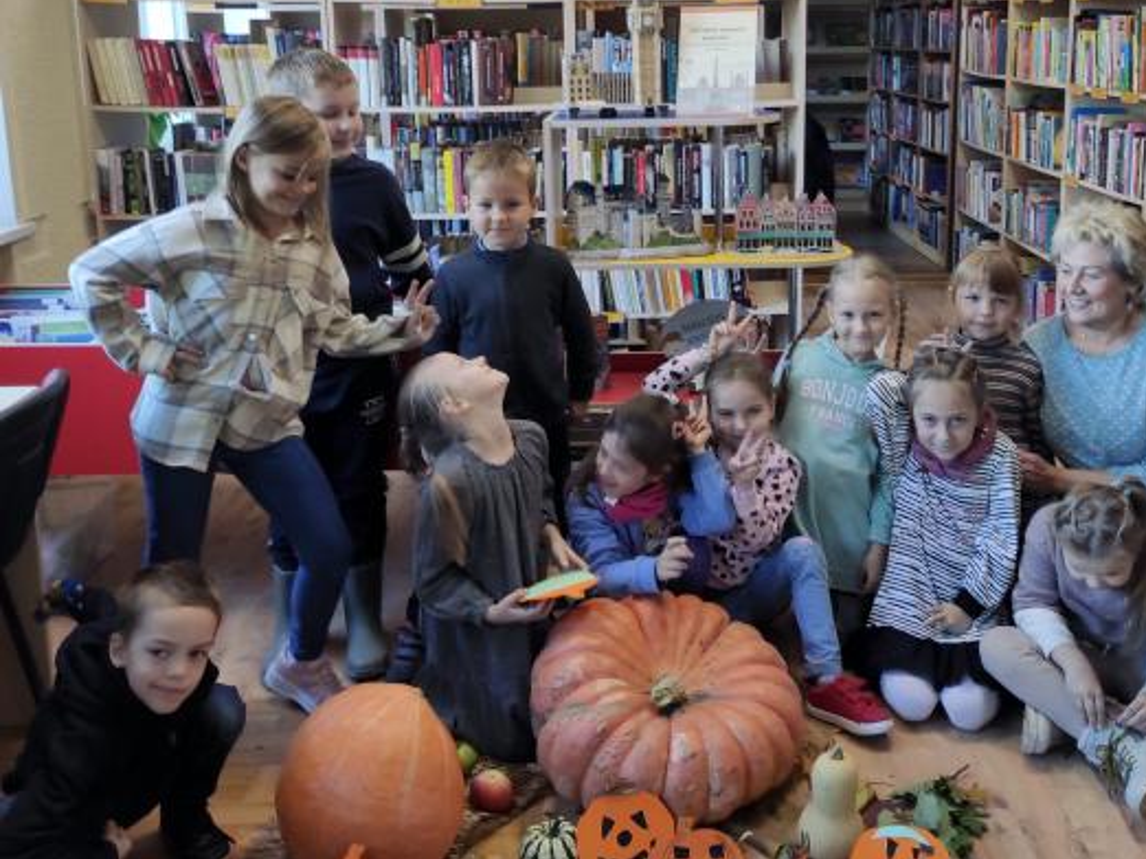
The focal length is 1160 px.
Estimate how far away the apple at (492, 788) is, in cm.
212.8
